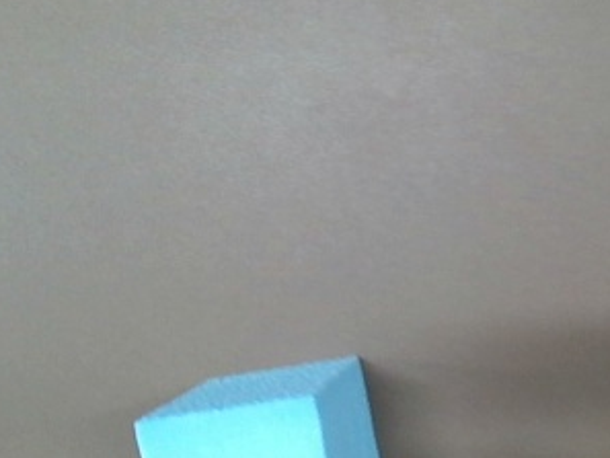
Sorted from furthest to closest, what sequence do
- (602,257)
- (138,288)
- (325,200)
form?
(138,288), (325,200), (602,257)

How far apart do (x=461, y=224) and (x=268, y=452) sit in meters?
0.103

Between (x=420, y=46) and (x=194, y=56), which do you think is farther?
(x=194, y=56)

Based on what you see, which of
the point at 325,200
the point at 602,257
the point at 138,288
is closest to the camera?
the point at 602,257

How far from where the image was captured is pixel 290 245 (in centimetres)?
29.3

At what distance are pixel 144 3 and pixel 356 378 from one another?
0.520 feet

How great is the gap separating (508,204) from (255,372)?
11.2 cm

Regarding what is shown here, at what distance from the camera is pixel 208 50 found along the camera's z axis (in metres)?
0.300

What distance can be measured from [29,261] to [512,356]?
18.8 cm

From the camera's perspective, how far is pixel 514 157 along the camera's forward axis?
0.884 feet

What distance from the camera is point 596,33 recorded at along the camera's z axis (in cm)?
26.0

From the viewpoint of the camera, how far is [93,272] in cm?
31.6

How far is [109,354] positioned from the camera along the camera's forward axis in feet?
1.034

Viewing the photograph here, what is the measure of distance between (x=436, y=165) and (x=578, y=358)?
8.4cm

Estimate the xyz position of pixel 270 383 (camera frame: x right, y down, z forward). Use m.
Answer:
(-0.011, 0.051, 0.266)

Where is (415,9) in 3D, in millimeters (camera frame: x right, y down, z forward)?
(39, -77, 278)

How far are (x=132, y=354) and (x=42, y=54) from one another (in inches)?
4.69

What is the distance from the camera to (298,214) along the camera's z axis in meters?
0.292

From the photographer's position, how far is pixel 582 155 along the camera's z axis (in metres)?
0.263

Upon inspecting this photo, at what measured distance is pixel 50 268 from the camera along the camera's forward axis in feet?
1.054

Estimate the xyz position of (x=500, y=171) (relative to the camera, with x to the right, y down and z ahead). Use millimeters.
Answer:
(68, -20, 271)

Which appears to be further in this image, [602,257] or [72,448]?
[72,448]

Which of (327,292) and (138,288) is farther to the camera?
(138,288)
